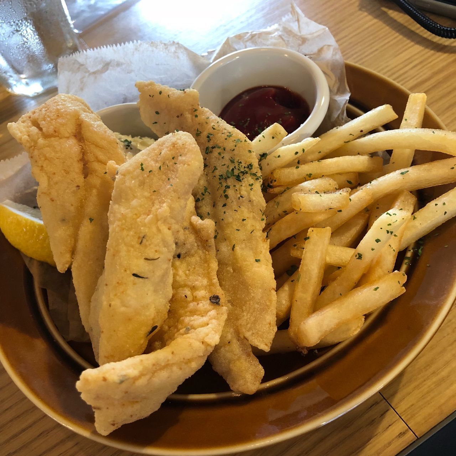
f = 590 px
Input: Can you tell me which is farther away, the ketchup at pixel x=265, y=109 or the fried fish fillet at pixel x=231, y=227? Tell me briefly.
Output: The ketchup, by depth.
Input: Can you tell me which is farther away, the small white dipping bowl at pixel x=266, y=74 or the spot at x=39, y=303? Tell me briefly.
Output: The small white dipping bowl at pixel x=266, y=74, by depth.
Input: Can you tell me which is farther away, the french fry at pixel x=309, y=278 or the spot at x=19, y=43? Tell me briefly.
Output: The spot at x=19, y=43, by depth.
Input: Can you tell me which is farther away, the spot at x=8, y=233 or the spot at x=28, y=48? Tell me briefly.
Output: The spot at x=28, y=48, by depth.
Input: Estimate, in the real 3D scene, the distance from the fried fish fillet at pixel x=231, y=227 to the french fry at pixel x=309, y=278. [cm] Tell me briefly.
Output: My estimate is 3.9 centimeters.
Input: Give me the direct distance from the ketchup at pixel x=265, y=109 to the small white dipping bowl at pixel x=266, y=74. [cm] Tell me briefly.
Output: I'd say 2.5 centimeters.
